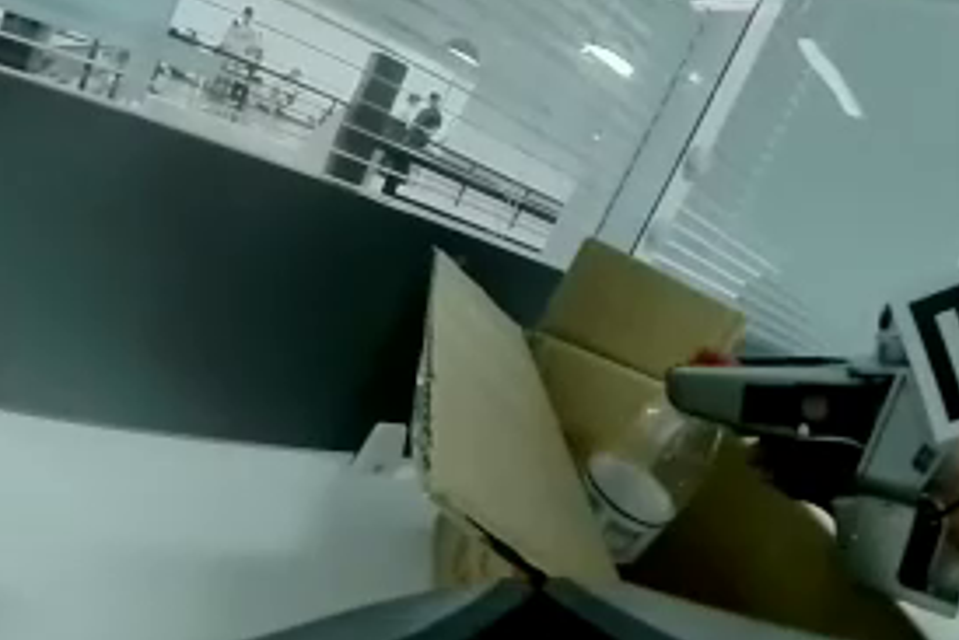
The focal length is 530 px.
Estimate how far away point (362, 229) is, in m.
0.40
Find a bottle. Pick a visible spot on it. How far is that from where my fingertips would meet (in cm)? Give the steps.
Where the fingertips would meet: at (565, 556), depth ≈ 11.0 cm
Bottle: at (642, 477), depth ≈ 29.3 cm
Ahead = object depth - fingertip depth = 29.3 - 11.0 = 18.3 cm
Right of the fingertips ≈ 5.7 cm
Down from the fingertips ≈ 4.1 cm
Total distance = √(ahead² + right² + down²) = √(18.3² + 5.7² + 4.1²) = 19.6 cm
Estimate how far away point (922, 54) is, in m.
0.76
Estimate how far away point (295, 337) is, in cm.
41.5
